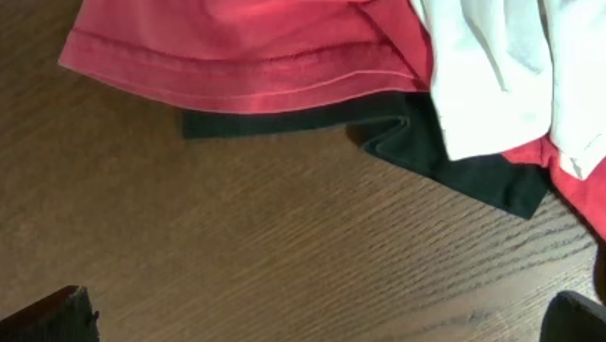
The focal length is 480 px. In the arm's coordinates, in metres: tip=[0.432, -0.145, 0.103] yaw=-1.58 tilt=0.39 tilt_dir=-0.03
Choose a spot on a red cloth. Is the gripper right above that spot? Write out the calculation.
Red cloth: pixel (241, 21)
Going straight down, the gripper lands at: (317, 209)
Offset right in the image ≈ -0.032 m
Offset up in the image ≈ 0.078 m
Image right, in the arm's axes = (cos(yaw), sin(yaw)) = (cos(-1.58), sin(-1.58)) = (-0.009, -1.000)
Image up, in the arm's axes = (-sin(yaw), cos(yaw)) = (1.000, -0.009)
Move = offset right × image right + offset up × image up = -0.032 × (-0.009, -1.000) + 0.078 × (1.000, -0.009) = (0.078, 0.031) m
Target = tip + move = (0.432, -0.145) + (0.078, 0.031) = (0.510, -0.114) m
Length of the move = √(0.078² + 0.031²) = 0.084 m
Lined up (within 0.02 m)? 0.084 ≥ 0.02, so no
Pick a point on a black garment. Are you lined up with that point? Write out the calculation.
Black garment: pixel (389, 119)
Going straight down, the gripper lands at: (317, 209)
Offset right in the image ≈ 0.029 m
Offset up in the image ≈ 0.038 m
Image right, in the arm's axes = (cos(yaw), sin(yaw)) = (cos(-1.58), sin(-1.58)) = (-0.009, -1.000)
Image up, in the arm's axes = (-sin(yaw), cos(yaw)) = (1.000, -0.009)
Move = offset right × image right + offset up × image up = 0.029 × (-0.009, -1.000) + 0.038 × (1.000, -0.009) = (0.038, -0.029) m
Target = tip + move = (0.432, -0.145) + (0.038, -0.029) = (0.470, -0.174) m
Length of the move = √(0.038² + (-0.029)²) = 0.048 m
Lined up (within 0.02 m)? 0.048 ≥ 0.02, so no
